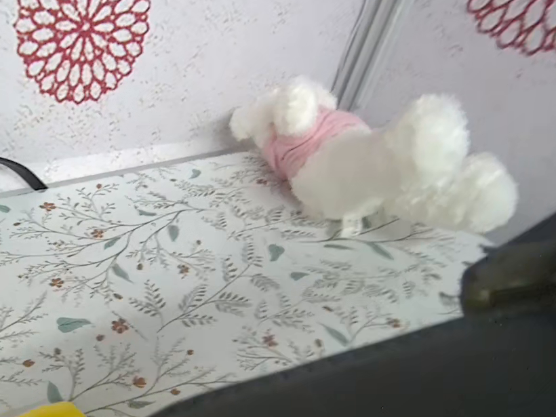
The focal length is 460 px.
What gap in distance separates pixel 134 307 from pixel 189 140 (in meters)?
0.342

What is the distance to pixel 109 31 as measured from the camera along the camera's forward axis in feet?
1.737

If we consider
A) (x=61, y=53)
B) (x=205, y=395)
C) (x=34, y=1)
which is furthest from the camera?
(x=61, y=53)

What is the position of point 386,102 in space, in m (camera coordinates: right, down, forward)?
(0.140, -0.140, 0.796)

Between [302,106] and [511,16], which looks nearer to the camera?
[302,106]

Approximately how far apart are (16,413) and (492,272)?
32.3 centimetres

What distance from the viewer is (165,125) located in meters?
0.655

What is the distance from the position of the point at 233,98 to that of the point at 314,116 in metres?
0.184

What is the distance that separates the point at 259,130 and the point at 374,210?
0.546ft

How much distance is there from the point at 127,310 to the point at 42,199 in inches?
7.51

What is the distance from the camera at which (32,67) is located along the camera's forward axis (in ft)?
1.589

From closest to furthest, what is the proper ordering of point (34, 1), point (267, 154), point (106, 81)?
point (34, 1) < point (106, 81) < point (267, 154)

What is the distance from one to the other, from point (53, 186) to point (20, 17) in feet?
0.580

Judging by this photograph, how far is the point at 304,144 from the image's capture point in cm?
59.1

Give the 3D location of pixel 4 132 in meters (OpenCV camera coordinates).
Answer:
(-0.320, -0.093, 0.493)

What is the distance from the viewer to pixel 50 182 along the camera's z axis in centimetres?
54.0

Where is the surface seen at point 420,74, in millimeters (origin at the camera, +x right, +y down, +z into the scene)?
(172, -164, 758)

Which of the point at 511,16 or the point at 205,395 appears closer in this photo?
the point at 205,395

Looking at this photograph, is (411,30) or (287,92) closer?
(287,92)

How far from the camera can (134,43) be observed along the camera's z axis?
1.837 feet

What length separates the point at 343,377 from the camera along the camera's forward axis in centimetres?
8.2

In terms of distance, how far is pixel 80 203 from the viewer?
1.656ft

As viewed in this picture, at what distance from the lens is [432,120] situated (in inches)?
19.25
